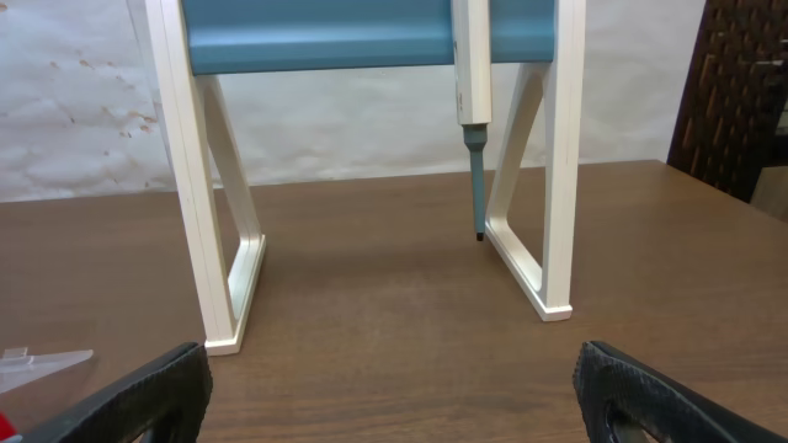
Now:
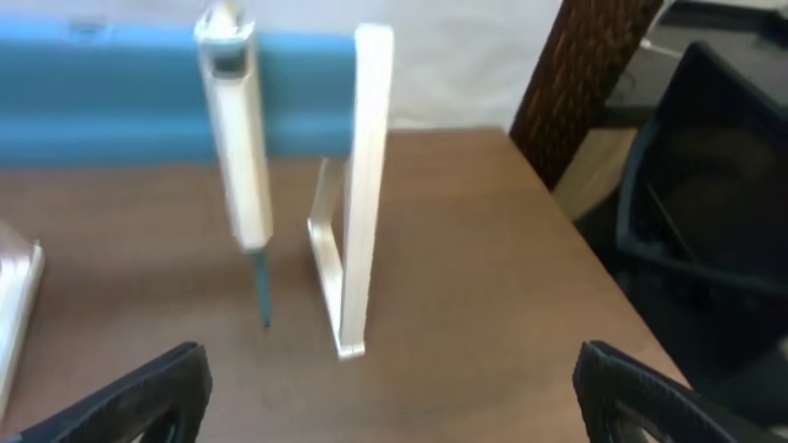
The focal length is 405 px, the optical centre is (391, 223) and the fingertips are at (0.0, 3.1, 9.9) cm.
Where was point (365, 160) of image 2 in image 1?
[568, 57]
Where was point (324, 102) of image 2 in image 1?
[532, 8]
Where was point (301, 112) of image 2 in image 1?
[513, 18]
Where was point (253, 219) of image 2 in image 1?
[483, 99]
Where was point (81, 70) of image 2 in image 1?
out of view
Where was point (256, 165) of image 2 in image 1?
[487, 45]
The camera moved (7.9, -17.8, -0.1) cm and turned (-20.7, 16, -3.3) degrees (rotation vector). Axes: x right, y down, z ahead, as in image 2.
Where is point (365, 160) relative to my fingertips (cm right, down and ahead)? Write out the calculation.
In image 1: (568, 57)
Lens distortion: small
Without the rotation = (568, 57) rotated by (20.7, -16, 3.3) degrees = (485, -116)
Disparity in y = -116 - 160 = -276 px
Pixels from centre = -116 - 223 = -339 px
Depth = (focal length · move down - pixels from centre · move ahead) / disparity = (405 · (-17.8) - (-339) · (-0.1)) / (-276) = (-7209 - 33.9) / (-276) = -7242.9 / (-276) = 26.2 cm
Right of the camera = (x - centre x) · depth / focal length = (365 - 391) · 26.2 / 405 = -1.7 cm
Down from the camera = (y - centre y) · depth / focal length = (160 - 223) · 26.2 / 405 = -4.1 cm
From the fingertips = (right, down, depth) - fingertips = (-1.7, -4.1, 26.2) - (0.0, 3.1, 9.9) = (-1.7, -7.2, 16.3) cm
Would the fingertips close on that exact spot? no
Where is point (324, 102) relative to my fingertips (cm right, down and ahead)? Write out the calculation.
In image 1: (532, 8)
Lens distortion: small
Without the rotation = (532, 8) rotated by (20.7, -16, 3.3) degrees = (456, -200)
Disparity in y = -200 - 102 = -302 px
Pixels from centre = -200 - 223 = -423 px
Depth = (focal length · move down - pixels from centre · move ahead) / disparity = (405 · (-17.8) - (-423) · (-0.1)) / (-302) = (-7209 - 42.3) / (-302) = -7251.3 / (-302) = 24.0 cm
Right of the camera = (x - centre x) · depth / focal length = (324 - 391) · 24.0 / 405 = -4.0 cm
Down from the camera = (y - centre y) · depth / focal length = (102 - 223) · 24.0 / 405 = -7.2 cm
From the fingertips = (right, down, depth) - fingertips = (-4.0, -7.2, 24.0) - (0.0, 3.1, 9.9) = (-4.0, -10.3, 14.1) cm
Would the fingertips close on that exact spot? no
